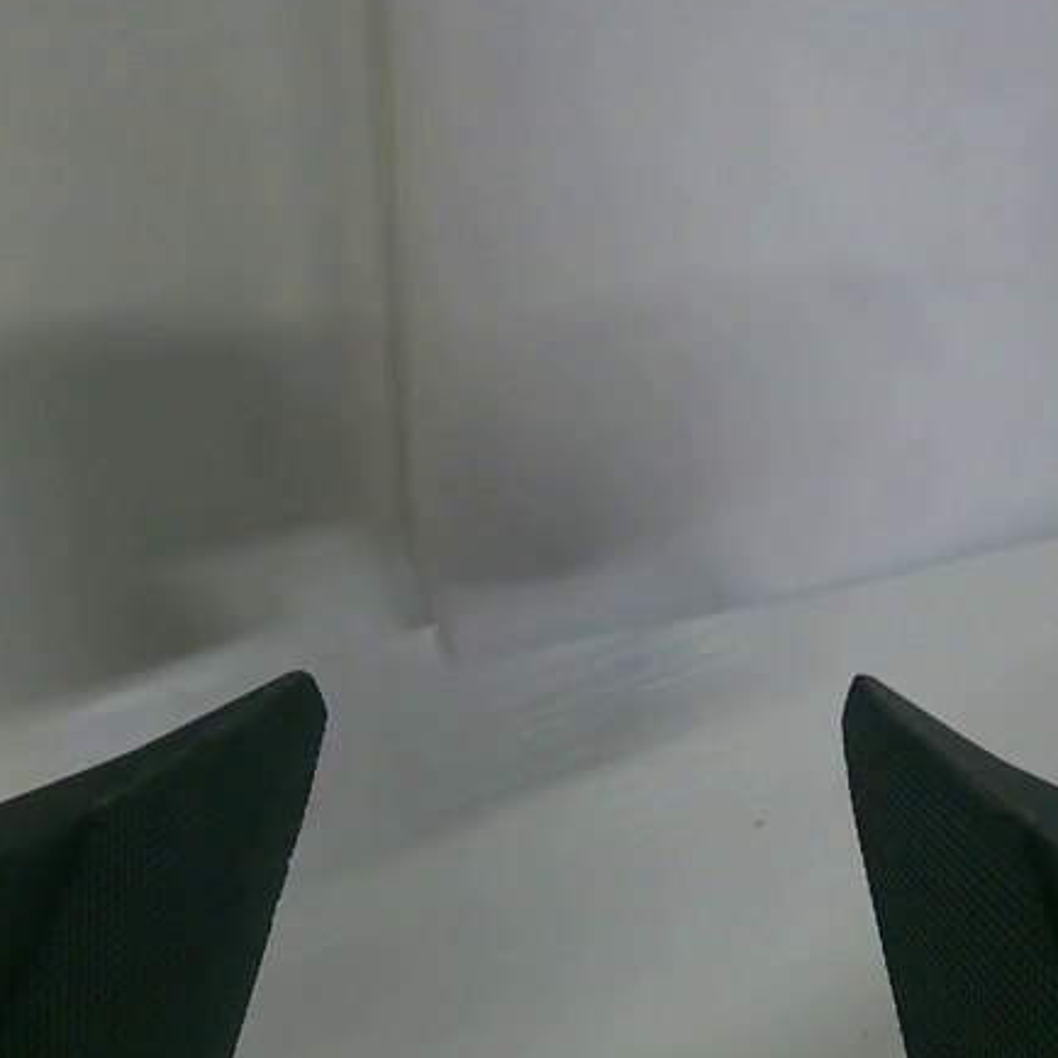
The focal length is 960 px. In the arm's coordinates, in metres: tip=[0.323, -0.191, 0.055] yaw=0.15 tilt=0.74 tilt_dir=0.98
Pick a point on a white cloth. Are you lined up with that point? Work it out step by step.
White cloth: pixel (817, 288)
Where the gripper would land if lowered vertically: (467, 603)
Error right in the image ≈ 0.079 m
Error up in the image ≈ 0.056 m
Image right, in the arm's axes = (cos(yaw), sin(yaw)) = (cos(0.15), sin(0.15)) = (0.989, 0.149)
Image up, in the arm's axes = (-sin(yaw), cos(yaw)) = (-0.149, 0.989)
Move = error right × image right + error up × image up = 0.079 × (0.989, 0.149) + 0.056 × (-0.149, 0.989) = (0.070, 0.067) m
Target = tip + move = (0.323, -0.191) + (0.070, 0.067) = (0.393, -0.124) m
Length of the move = √(0.070² + 0.067²) = 0.097 m
Lined up (within 0.02 m)? 0.097 ≥ 0.02, so no
